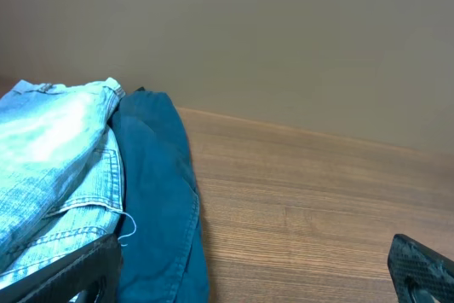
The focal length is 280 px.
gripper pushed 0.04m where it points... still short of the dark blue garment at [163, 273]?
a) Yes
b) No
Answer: a) Yes
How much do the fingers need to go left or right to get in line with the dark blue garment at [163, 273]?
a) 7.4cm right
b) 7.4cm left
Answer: b) 7.4cm left
